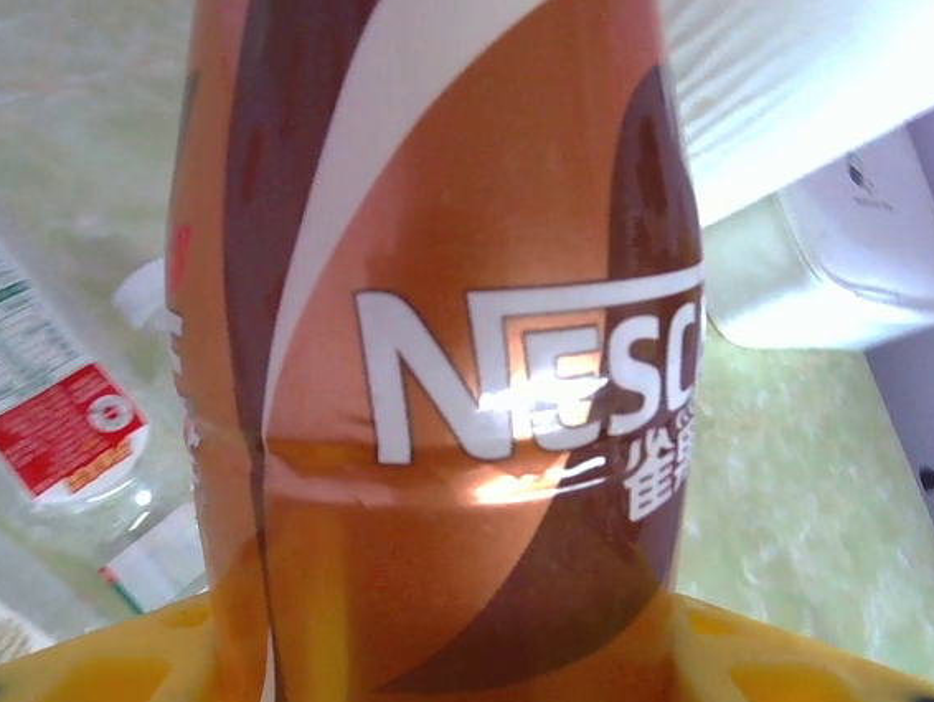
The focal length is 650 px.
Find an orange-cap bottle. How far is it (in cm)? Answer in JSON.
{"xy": [438, 317], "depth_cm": 5.3}
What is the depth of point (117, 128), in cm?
31.6
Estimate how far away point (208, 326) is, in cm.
6.0
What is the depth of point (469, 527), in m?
0.055
